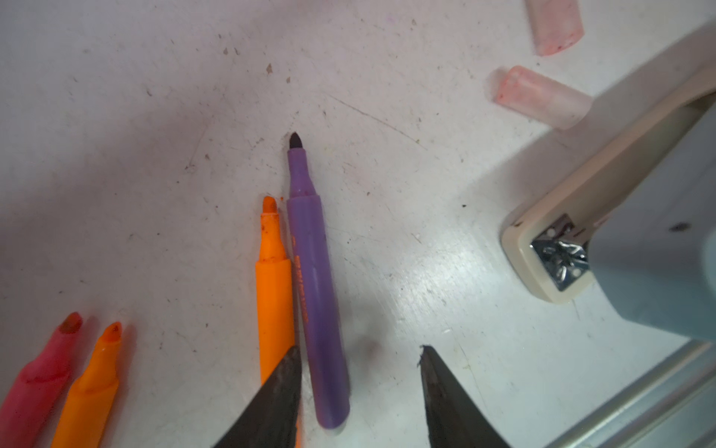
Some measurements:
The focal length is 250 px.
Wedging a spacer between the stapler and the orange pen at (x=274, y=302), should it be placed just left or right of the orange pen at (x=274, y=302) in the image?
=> Right.
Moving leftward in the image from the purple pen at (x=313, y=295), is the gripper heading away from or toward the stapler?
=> Away from.
